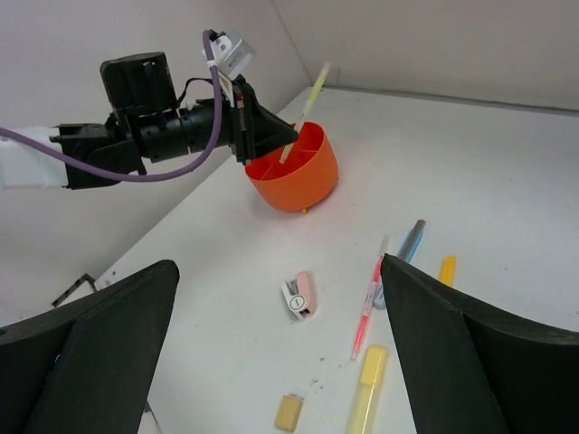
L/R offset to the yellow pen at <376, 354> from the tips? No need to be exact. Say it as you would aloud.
Four inches right
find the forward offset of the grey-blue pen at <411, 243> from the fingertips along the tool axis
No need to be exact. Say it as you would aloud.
Eight inches
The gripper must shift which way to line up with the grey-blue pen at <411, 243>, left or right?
Right
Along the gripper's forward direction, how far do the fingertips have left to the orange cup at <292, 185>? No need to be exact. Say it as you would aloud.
Thirteen inches
